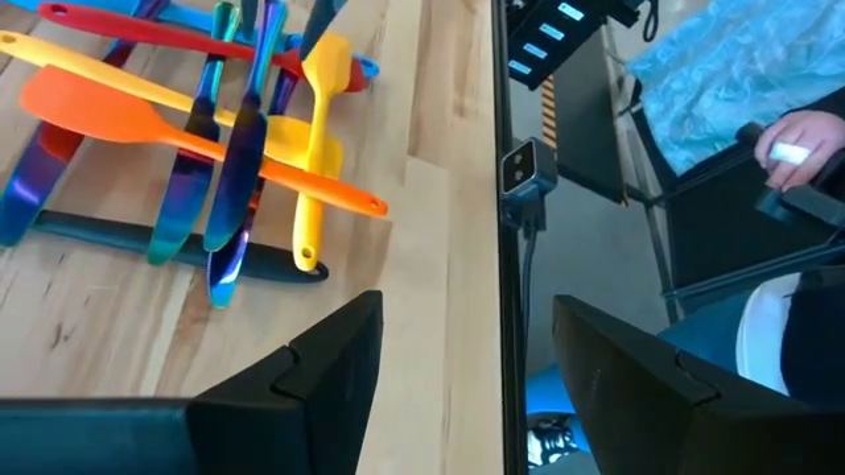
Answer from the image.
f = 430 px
From the jaws, the yellow spoon located at (288,131) is off to the left as seen in the photo.
Which way the orange utensil located at (93,110) moves to reach the yellow utensil located at (326,61), left or right in the image: right.
